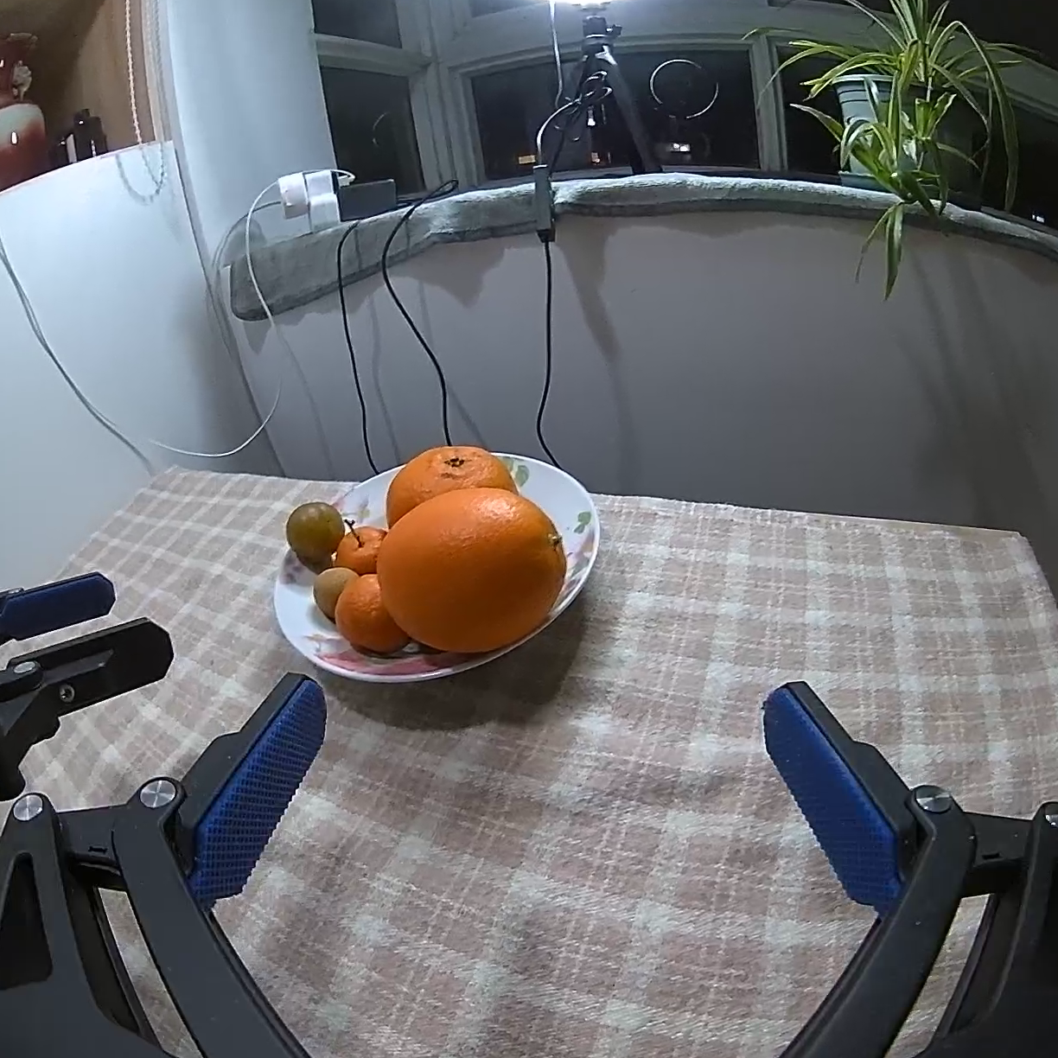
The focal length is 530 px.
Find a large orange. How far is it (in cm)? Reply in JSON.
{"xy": [473, 568], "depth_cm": 18.6}
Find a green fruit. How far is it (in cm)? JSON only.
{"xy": [314, 525], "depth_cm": 27.3}
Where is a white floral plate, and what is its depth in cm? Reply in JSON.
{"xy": [554, 490], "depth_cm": 30.6}
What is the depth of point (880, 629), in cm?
22.3
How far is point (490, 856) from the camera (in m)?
0.171
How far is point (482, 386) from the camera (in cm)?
52.3
